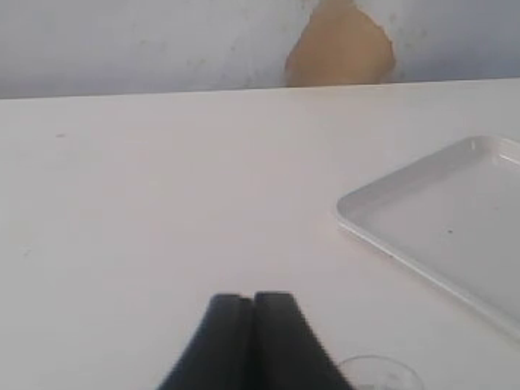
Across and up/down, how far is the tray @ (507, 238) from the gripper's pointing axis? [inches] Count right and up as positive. 6.7, -5.9
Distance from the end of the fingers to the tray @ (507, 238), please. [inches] 15.3
